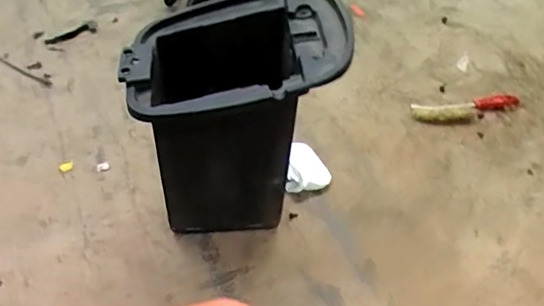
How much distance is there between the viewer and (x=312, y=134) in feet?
3.375

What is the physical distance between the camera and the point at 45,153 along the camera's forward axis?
3.186 feet

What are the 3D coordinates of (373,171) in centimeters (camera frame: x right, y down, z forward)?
(18.4, 3.4, 95.6)

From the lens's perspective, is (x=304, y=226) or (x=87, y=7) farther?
(x=87, y=7)

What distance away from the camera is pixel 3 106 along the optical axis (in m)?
1.040

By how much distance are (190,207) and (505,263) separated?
0.508m

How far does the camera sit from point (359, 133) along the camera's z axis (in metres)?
1.034

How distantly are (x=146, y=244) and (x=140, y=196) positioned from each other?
0.315ft

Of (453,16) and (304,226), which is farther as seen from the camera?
(453,16)

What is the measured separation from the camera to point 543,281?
823 millimetres

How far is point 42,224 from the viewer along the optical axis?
0.877 metres

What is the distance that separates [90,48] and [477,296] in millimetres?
867

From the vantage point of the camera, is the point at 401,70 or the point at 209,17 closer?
the point at 209,17

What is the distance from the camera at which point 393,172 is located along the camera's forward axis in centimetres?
95.6

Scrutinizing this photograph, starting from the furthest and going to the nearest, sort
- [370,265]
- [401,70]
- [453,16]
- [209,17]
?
[453,16]
[401,70]
[370,265]
[209,17]

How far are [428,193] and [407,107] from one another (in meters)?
0.228

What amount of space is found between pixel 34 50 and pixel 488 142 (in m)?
0.957

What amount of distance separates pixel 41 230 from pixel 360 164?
22.85 inches

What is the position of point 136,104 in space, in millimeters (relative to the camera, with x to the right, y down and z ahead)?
(-164, -58, 623)

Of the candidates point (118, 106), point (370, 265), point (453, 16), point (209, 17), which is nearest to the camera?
point (209, 17)

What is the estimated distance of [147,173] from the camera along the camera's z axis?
36.55 inches

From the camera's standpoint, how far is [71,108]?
3.317 ft

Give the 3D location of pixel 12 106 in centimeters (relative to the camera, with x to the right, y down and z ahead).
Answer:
(-52.4, -9.3, 102.9)
